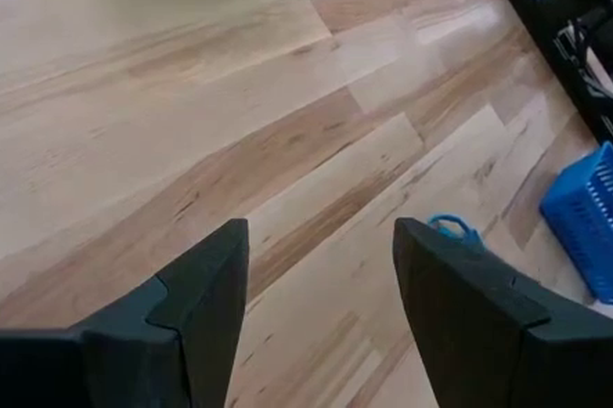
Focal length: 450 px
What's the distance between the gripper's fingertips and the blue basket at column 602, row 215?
43.7 centimetres

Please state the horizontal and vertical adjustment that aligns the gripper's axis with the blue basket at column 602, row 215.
right: 29.5 centimetres / down: 13.9 centimetres

